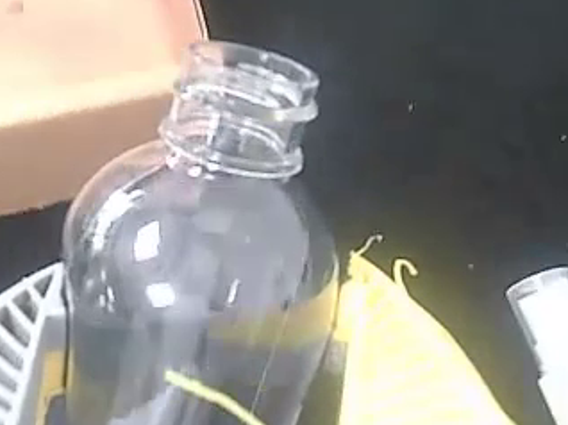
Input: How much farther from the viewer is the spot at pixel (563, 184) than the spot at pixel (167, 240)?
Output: Around 15.1 centimeters.
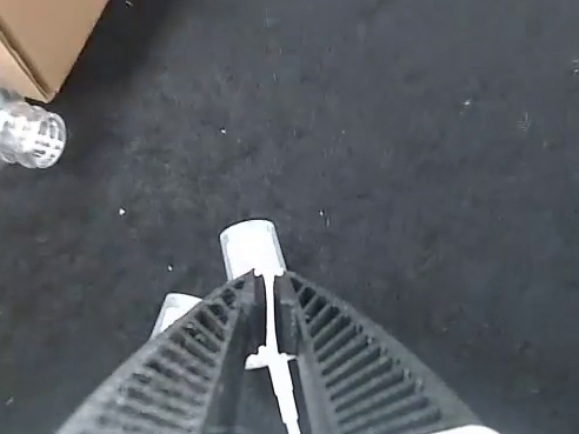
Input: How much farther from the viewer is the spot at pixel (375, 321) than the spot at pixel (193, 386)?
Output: Around 6.6 centimeters.
